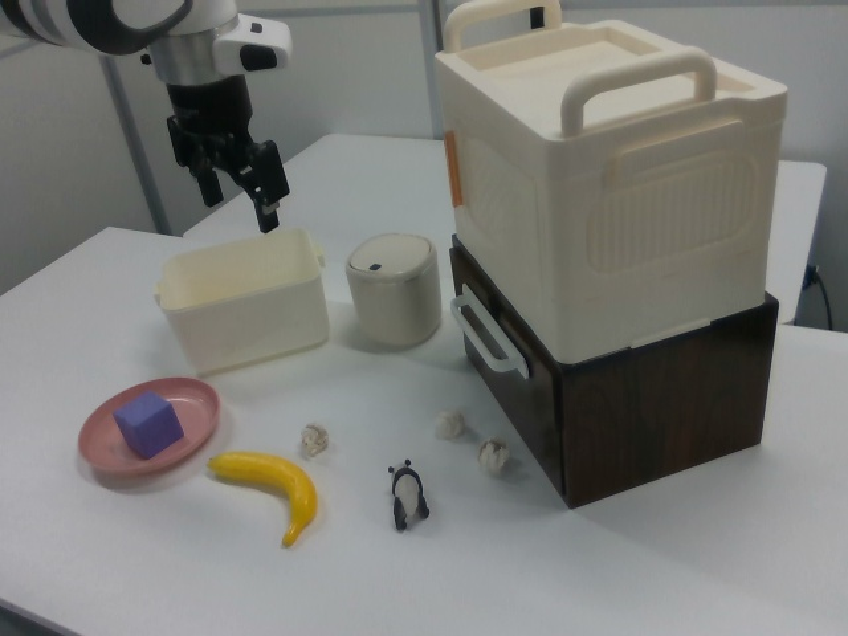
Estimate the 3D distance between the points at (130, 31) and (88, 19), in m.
0.032
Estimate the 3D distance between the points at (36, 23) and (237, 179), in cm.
23.0
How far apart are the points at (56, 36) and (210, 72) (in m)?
0.133
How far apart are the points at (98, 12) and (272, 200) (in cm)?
24.4
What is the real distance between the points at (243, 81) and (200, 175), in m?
0.141
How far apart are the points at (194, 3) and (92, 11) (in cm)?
10.6
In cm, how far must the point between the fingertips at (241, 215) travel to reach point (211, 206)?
4.4
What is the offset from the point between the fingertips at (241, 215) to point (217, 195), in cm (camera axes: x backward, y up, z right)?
-2.0, 2.5, -3.1
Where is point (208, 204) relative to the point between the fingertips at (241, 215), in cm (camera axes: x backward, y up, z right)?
-1.4, 1.4, -4.0
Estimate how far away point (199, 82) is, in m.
0.737
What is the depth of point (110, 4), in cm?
61.3
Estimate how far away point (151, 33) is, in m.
0.654
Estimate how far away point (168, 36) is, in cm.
70.8
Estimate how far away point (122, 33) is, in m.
0.632
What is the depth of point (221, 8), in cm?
71.7
